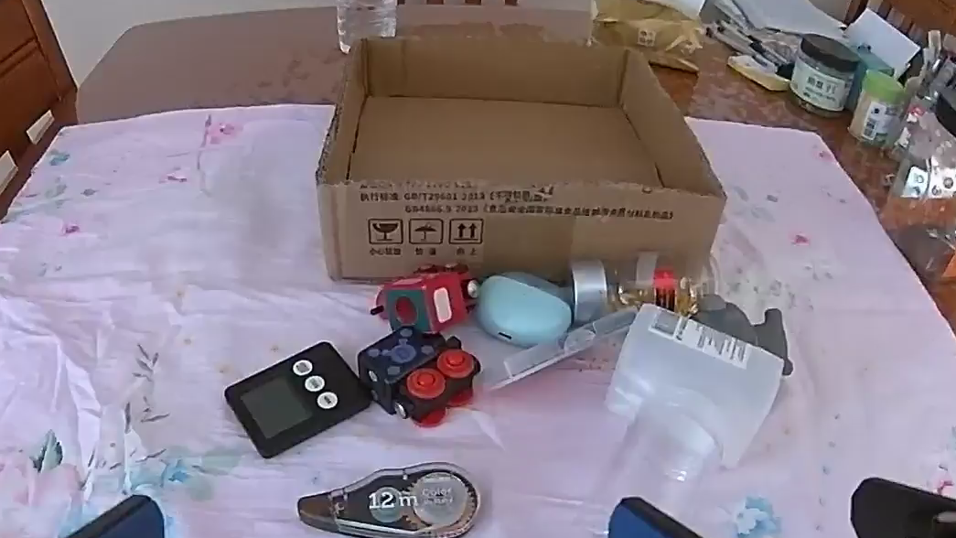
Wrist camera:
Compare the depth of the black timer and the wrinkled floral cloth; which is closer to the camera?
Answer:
the black timer
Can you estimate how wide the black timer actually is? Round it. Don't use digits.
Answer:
seven centimetres
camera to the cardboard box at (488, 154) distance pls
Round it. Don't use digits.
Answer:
fifty-two centimetres
